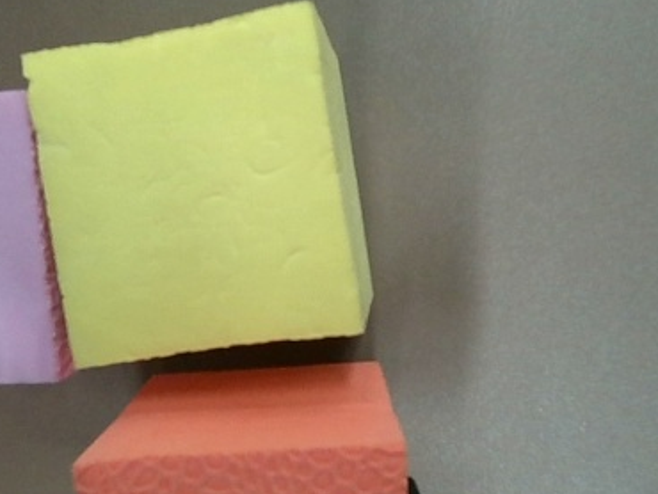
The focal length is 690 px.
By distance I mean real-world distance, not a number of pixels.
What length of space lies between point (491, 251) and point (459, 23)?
0.060 metres

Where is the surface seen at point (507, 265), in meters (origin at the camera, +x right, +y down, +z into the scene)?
(0.048, 0.005, 0.186)

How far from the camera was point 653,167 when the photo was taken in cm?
18.1

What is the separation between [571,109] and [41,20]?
147 millimetres

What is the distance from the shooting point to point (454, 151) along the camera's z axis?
0.185 meters

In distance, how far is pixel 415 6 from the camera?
0.183m

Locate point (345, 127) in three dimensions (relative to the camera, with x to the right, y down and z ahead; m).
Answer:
(0.004, -0.030, 0.177)

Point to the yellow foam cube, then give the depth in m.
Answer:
(198, 210), 0.131 m

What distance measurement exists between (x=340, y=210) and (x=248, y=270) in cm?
2.1

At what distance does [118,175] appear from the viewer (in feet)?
0.432

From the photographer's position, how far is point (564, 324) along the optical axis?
18.6cm

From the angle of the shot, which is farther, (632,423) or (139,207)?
(632,423)

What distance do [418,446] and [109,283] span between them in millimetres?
102

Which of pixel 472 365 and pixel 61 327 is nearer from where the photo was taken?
pixel 61 327

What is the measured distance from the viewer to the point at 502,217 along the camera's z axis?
18.6 cm

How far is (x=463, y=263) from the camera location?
18.7cm

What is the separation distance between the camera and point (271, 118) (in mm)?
129
